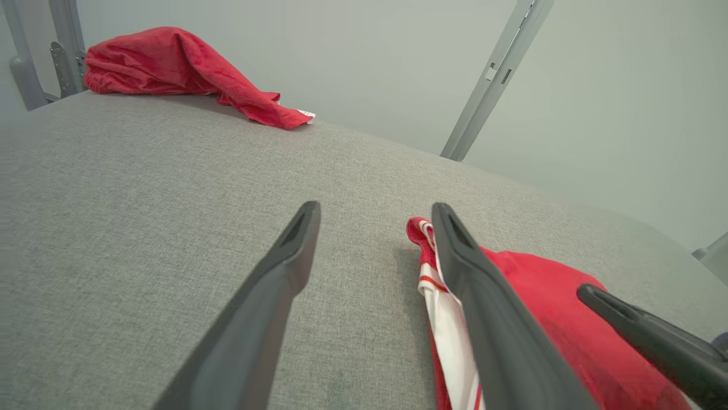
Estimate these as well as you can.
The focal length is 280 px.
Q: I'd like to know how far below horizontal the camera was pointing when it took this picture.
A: 39 degrees
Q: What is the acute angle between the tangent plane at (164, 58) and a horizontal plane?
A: 67 degrees
